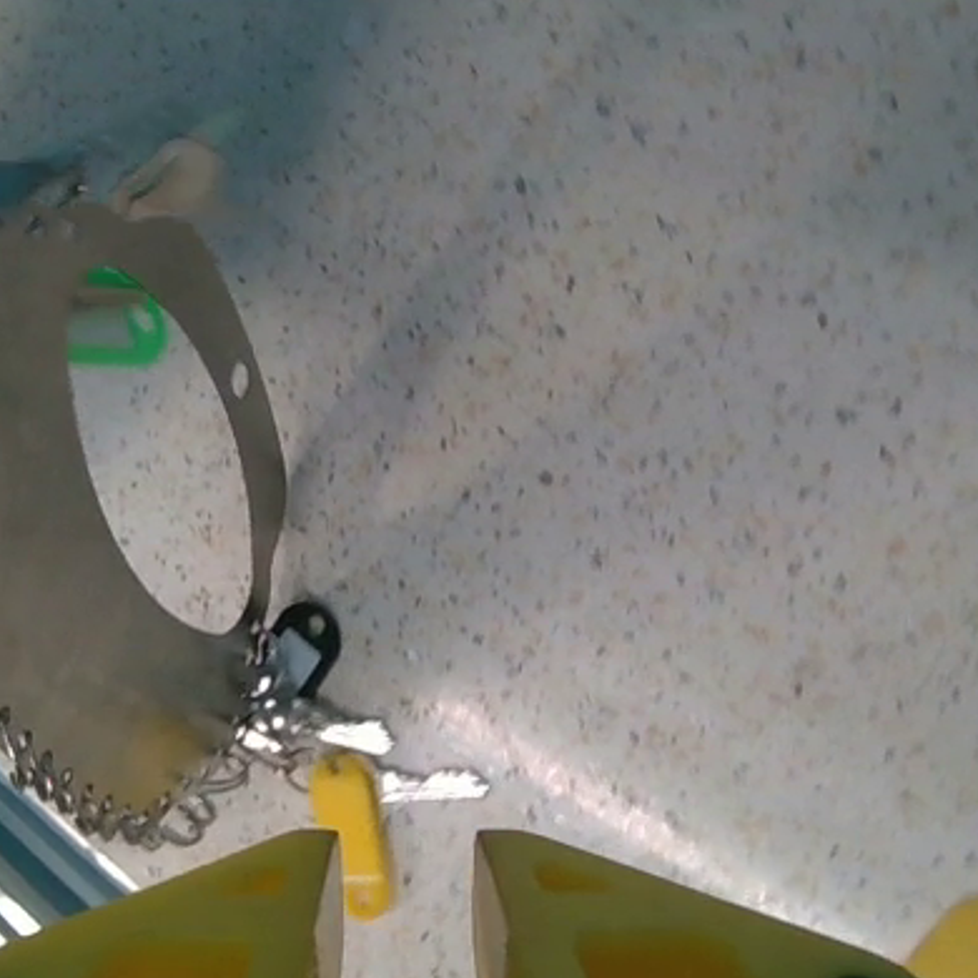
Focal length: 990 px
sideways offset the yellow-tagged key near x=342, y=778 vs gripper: Left by 0.016 m.
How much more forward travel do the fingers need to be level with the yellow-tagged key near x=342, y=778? 0.149 m.
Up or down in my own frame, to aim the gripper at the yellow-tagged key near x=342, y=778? Down.
